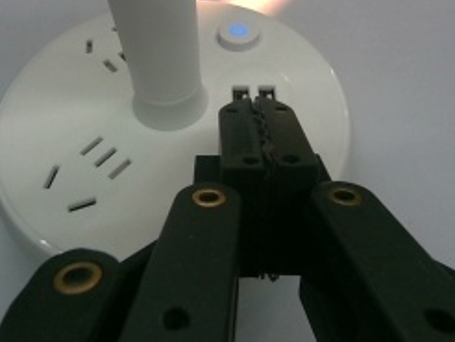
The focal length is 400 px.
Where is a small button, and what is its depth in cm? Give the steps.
Location: (237, 32)
Endpoints: (219, 36), (258, 36)
Size in pixels = 258 − 219 = 39 px
Physical size ≈ 1.5 cm
Distance = focal length × physical size / size in pixels = 400 × 1.5 / 39 = 15.4 cm
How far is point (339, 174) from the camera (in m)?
0.116
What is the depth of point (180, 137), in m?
0.126
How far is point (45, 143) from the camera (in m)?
0.125
